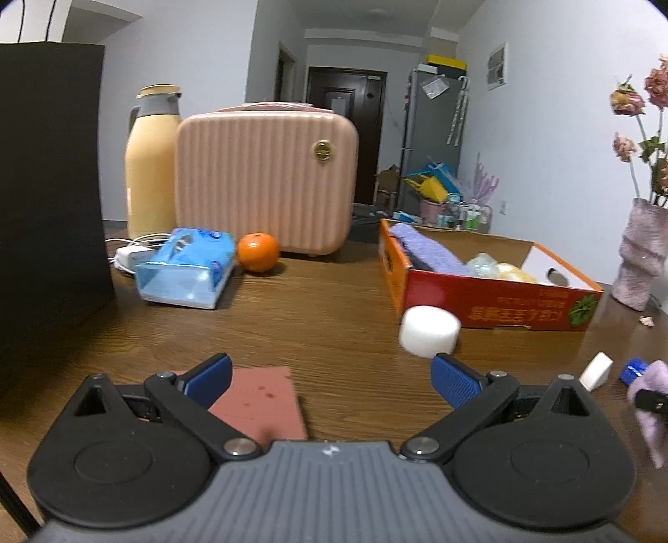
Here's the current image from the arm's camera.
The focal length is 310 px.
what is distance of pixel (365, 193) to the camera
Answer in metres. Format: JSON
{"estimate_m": 4.779}
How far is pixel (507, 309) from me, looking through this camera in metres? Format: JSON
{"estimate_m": 0.349}
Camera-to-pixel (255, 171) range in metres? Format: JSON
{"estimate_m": 0.461}
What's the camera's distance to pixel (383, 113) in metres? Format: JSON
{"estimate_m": 4.225}
